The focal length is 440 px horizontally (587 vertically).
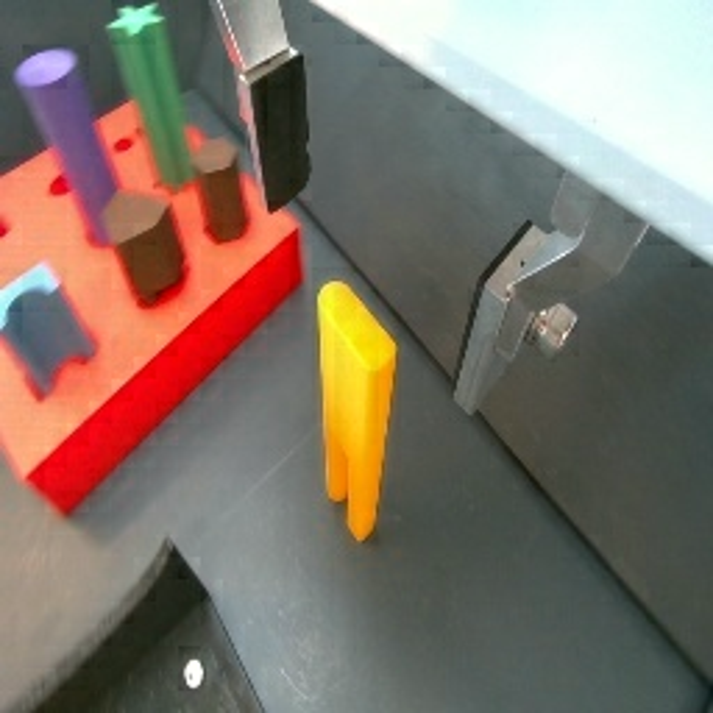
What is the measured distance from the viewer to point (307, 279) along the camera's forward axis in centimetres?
39.7

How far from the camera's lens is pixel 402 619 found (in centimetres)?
27.0

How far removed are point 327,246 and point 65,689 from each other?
0.310 m

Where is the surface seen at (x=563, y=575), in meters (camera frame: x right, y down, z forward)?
(0.141, 0.108, 0.282)

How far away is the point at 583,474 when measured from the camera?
0.285 metres

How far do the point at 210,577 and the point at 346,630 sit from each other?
92mm

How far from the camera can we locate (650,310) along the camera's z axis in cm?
26.4

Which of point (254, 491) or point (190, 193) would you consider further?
point (190, 193)

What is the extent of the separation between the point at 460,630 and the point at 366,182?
0.909 feet

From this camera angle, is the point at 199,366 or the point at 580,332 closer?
the point at 580,332

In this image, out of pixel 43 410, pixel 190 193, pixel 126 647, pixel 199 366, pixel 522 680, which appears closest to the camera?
pixel 126 647

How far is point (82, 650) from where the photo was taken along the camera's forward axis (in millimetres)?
209

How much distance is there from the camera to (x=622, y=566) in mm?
272

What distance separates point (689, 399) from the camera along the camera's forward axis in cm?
25.2

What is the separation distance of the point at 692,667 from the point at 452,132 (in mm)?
309

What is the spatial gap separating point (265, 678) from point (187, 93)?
50.0 cm

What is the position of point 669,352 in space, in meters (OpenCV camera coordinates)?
(0.193, -0.002, 0.258)

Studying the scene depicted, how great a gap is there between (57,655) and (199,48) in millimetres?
495

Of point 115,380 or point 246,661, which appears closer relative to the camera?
point 246,661

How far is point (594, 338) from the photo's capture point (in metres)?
0.281

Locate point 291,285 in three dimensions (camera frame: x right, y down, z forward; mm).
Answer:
(-51, -47, 385)

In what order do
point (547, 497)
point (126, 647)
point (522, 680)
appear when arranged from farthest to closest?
point (547, 497) > point (522, 680) > point (126, 647)

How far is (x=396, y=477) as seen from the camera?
31.2 cm
